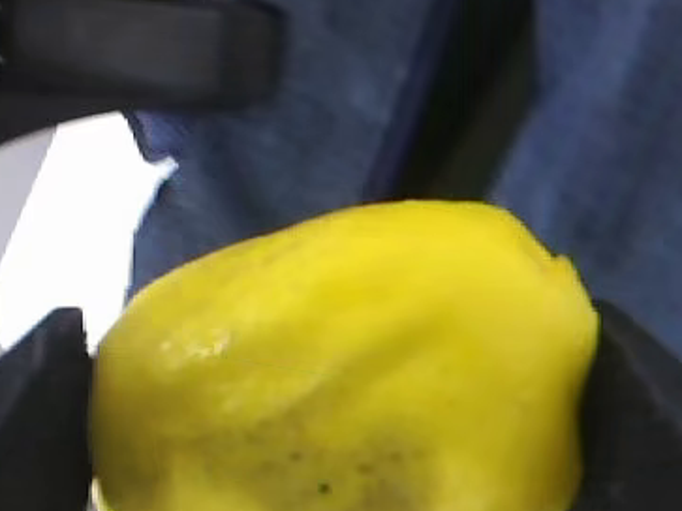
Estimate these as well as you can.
- Estimate the distance from the camera to the lemon near (344, 397). Use inches. Roughly is fine. Just the number.
= 4
- depth check: pixel (453, 149) vs the bag near (617, 38), which is farther
= pixel (453, 149)
- How long would a straight line from the lemon near (344, 397) to the bag near (617, 38) be in inches? Roughly is fine. Just the number.
= 4
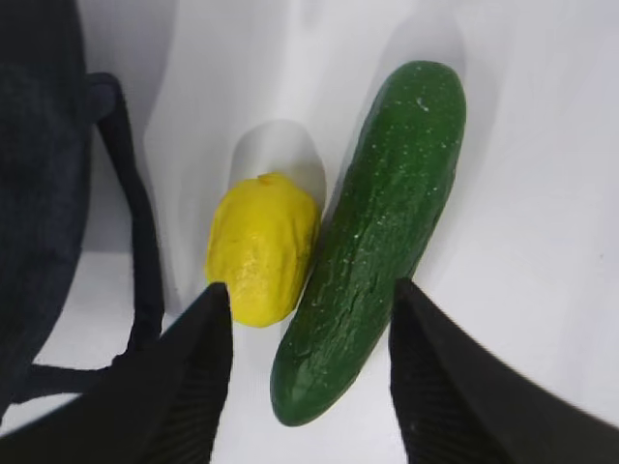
- Estimate the distance from the camera to the lemon near (261, 247). Use inches. Roughly is fine. Just the number.
= 8
- depth check: the cucumber near (387, 221) vs pixel (425, 390), which is farther
= cucumber near (387, 221)
- How long would a straight line from the lemon near (261, 247) to the cucumber near (387, 221) be in inches? Roughly is fine. Just the number.
= 2
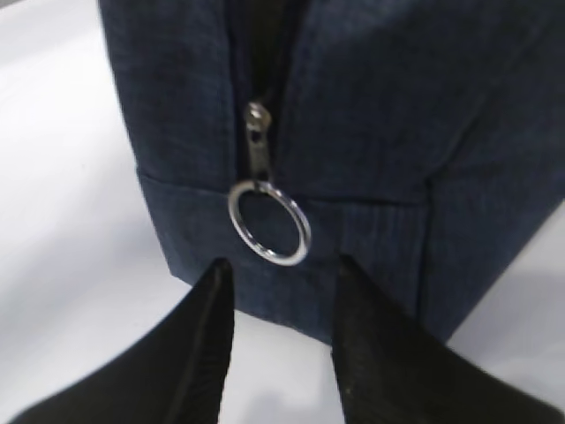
- Estimate the distance from the camera to the zipper slider near (257, 141). Use inches. Roughly is fine. Just the number.
= 5
- depth check: pixel (137, 265) vs pixel (186, 329), which is farther
= pixel (137, 265)
- How long would a straight line from the zipper slider near (257, 141) to pixel (13, 17) be in inches? Roughly is fine. Just the number.
= 25
